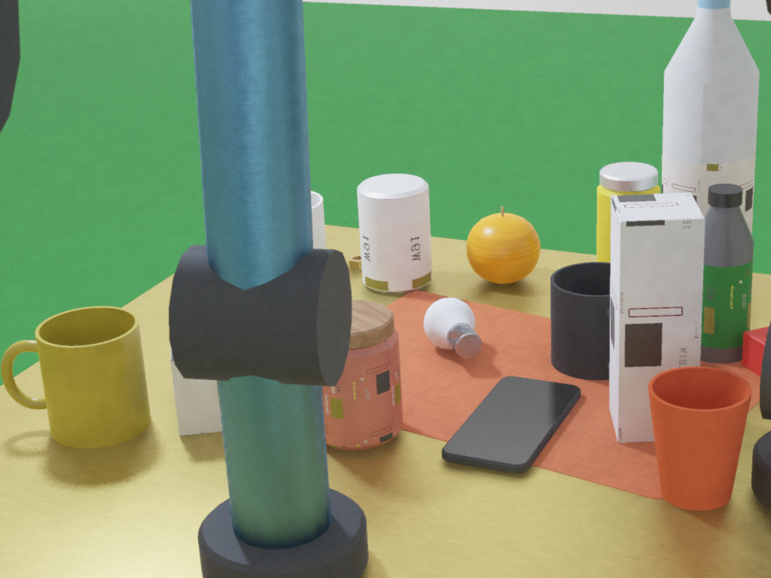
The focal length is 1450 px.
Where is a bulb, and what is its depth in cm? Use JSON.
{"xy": [452, 327], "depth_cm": 133.8}
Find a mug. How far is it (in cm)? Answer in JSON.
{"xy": [87, 376], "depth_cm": 120.5}
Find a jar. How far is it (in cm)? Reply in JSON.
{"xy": [367, 383], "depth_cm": 117.3}
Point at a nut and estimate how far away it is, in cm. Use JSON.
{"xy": [355, 262], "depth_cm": 157.9}
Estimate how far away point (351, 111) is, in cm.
470.7
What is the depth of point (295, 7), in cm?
90.1
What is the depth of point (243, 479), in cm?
98.9
